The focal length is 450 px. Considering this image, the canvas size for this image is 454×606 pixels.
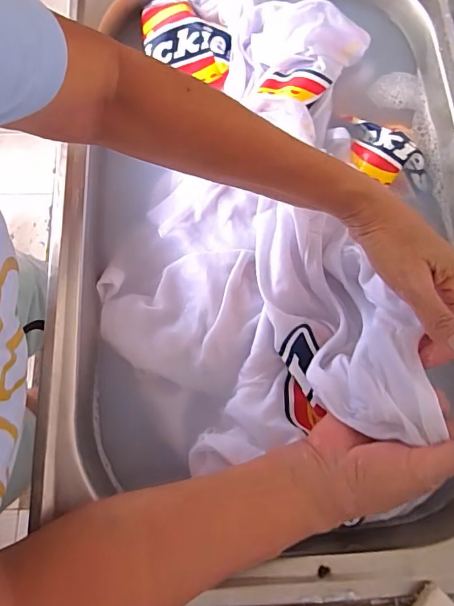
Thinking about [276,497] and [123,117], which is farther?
[276,497]

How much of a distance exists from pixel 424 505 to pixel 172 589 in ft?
0.689

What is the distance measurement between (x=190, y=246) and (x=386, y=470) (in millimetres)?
239

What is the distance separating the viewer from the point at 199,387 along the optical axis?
41.4cm

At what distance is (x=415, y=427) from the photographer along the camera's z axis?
12.53 inches

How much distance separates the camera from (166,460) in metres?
0.408

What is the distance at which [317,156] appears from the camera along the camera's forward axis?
0.313 meters

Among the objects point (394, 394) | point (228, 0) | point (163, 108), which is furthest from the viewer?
point (228, 0)

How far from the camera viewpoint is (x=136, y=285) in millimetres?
431

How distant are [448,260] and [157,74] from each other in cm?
23.8

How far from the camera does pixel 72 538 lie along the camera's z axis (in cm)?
31.7

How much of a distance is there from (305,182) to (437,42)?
0.259 meters

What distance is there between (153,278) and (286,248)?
13.1 cm

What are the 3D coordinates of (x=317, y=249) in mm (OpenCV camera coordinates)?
(83, -52, 411)

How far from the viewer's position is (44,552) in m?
0.310

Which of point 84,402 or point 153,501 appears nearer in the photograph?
point 153,501

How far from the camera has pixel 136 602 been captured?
0.989 feet

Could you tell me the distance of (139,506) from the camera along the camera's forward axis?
33.3 centimetres

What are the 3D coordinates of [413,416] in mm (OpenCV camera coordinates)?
(125, 72, 318)

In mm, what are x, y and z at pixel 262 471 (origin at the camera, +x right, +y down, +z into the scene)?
(25, 115, 341)

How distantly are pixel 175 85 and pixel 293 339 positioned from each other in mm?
232

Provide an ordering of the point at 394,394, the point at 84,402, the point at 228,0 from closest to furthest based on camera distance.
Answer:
the point at 394,394 < the point at 84,402 < the point at 228,0

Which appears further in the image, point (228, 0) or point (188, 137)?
point (228, 0)
